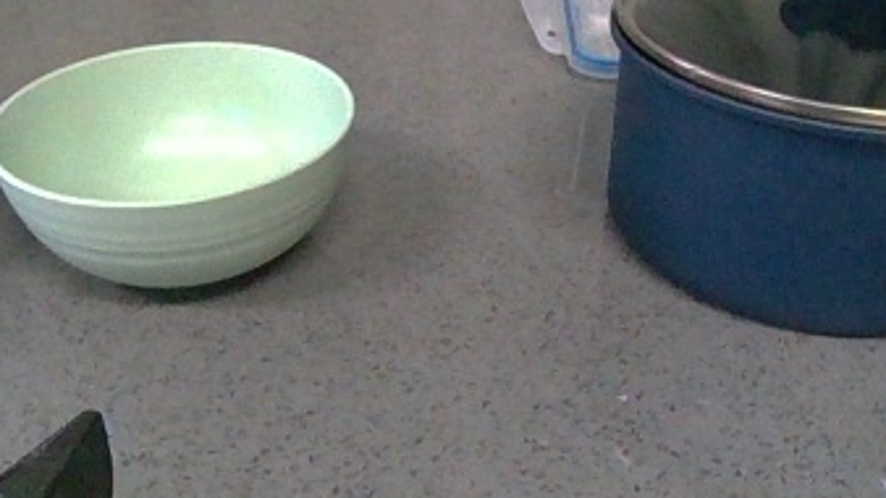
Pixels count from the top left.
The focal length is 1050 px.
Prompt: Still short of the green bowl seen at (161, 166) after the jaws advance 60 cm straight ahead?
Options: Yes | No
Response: No

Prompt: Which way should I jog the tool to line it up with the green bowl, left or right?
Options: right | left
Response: left

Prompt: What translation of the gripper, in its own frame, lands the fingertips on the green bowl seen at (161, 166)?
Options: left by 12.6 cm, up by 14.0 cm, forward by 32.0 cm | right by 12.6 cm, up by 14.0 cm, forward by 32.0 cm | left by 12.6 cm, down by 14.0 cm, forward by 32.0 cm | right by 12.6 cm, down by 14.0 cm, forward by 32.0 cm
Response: left by 12.6 cm, down by 14.0 cm, forward by 32.0 cm

